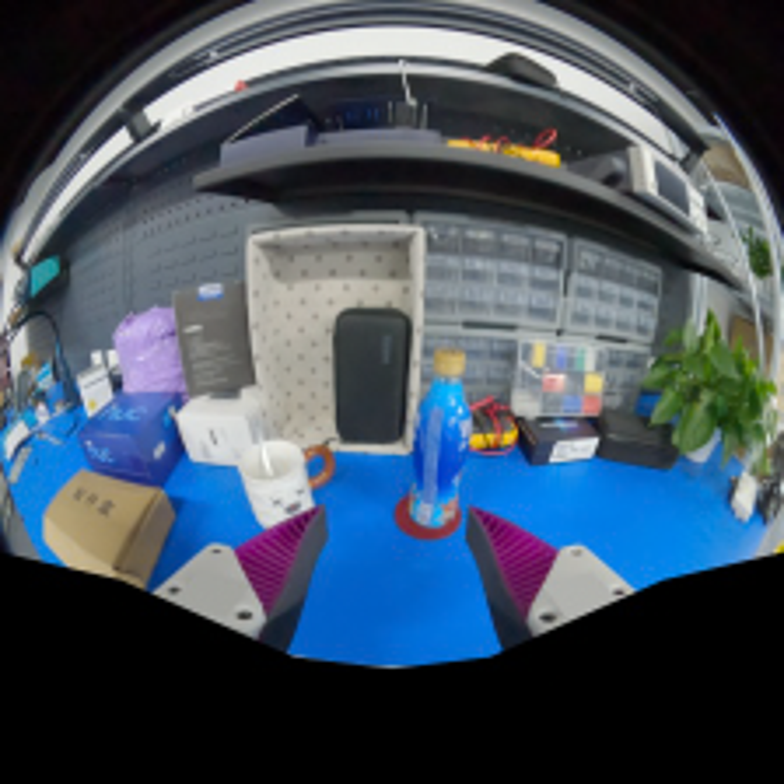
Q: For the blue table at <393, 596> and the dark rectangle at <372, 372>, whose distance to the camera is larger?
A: dark rectangle
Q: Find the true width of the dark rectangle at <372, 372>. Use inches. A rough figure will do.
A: 6
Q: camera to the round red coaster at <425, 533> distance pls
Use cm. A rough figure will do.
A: 45
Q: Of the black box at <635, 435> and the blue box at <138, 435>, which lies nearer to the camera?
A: blue box
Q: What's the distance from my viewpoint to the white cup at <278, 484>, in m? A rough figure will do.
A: 0.39
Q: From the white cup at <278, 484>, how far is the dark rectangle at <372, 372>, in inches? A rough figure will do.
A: 11
